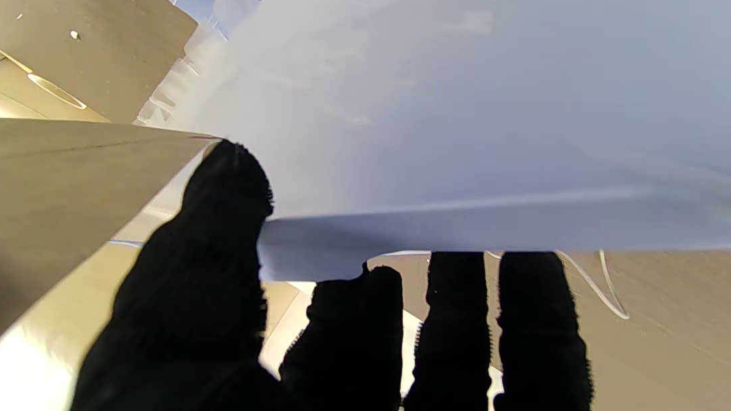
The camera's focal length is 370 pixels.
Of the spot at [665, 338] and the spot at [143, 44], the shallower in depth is the spot at [665, 338].
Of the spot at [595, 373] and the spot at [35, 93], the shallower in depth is the spot at [595, 373].
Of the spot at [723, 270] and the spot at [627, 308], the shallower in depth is the spot at [723, 270].
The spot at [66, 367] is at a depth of 0.37m.
